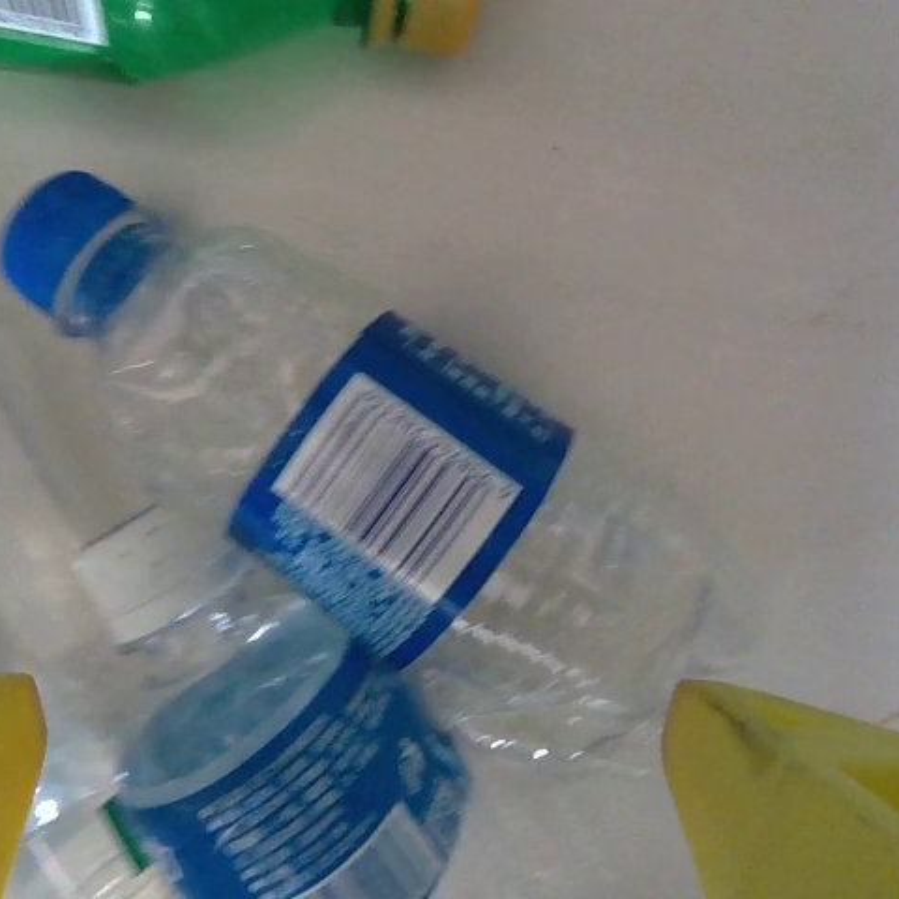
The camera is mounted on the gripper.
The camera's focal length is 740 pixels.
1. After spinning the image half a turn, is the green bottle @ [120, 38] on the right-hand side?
yes
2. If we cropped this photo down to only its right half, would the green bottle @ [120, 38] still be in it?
no
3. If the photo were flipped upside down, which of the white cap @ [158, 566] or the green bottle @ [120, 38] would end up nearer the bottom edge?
the green bottle
